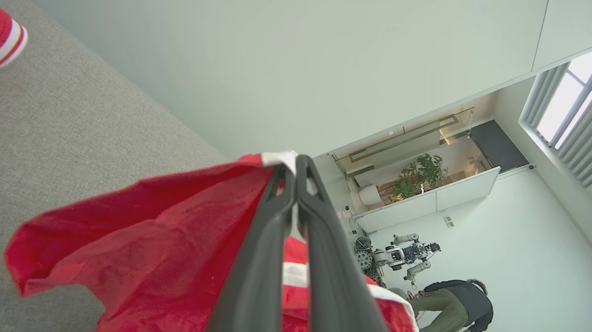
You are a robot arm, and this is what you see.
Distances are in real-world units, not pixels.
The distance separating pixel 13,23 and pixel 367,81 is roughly 27.5 inches.
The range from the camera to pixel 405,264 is 111.5 inches.
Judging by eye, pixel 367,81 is 28.0 inches from the camera.
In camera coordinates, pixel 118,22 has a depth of 19.4 inches.
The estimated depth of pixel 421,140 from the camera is 143.0 inches.
